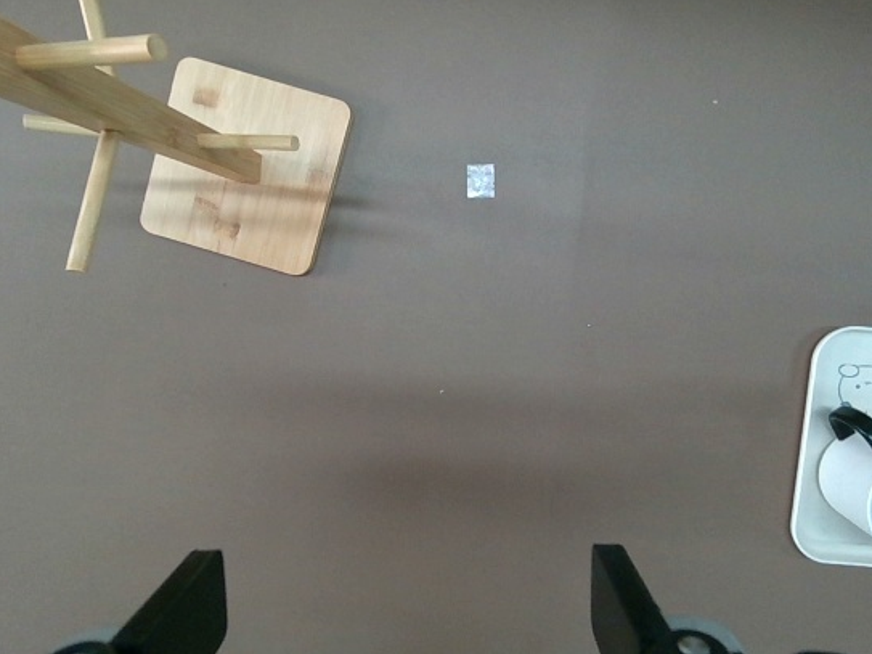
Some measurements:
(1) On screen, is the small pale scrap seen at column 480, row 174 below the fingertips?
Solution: No.
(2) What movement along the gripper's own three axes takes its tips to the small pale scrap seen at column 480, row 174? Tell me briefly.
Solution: It needs 36 millimetres right, 163 millimetres up and 405 millimetres forward.
